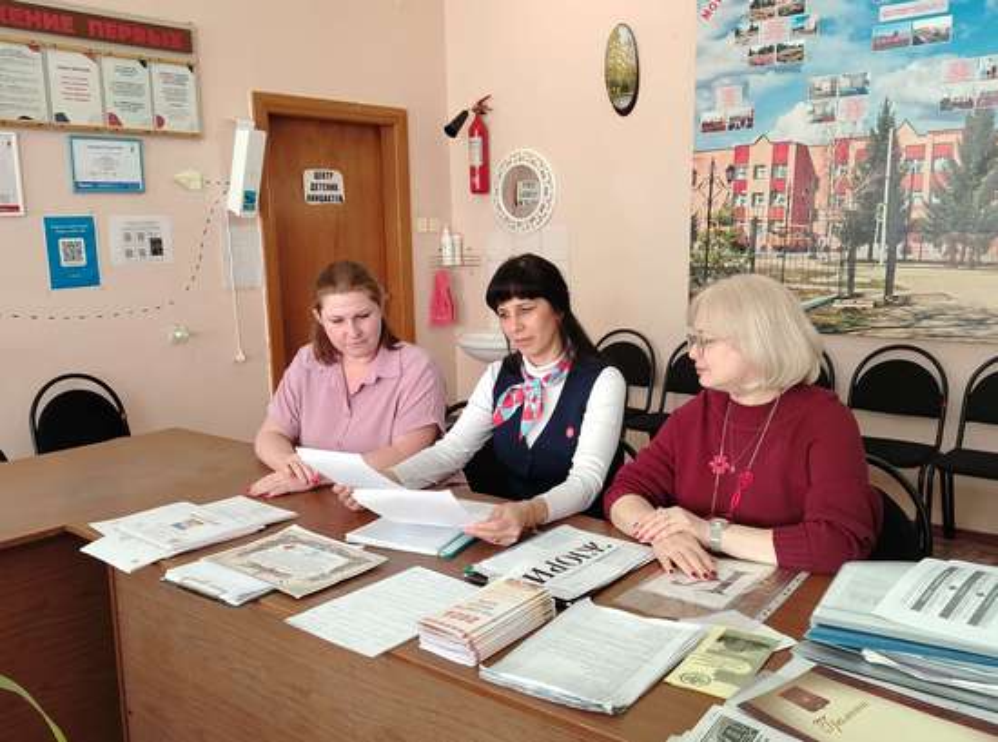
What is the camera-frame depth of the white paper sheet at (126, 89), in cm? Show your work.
Opposite edges: (124, 58), (129, 129)
Actual size across the line of sight ≈ 32.1 cm
Apparent size = √((129 - 124)² + (129 - 58)²) = 71 px
Focal length ≈ 690 px
Distance from the camera = focal length · actual size / apparent size = 690 · 32.1 / 71 = 312.0 cm
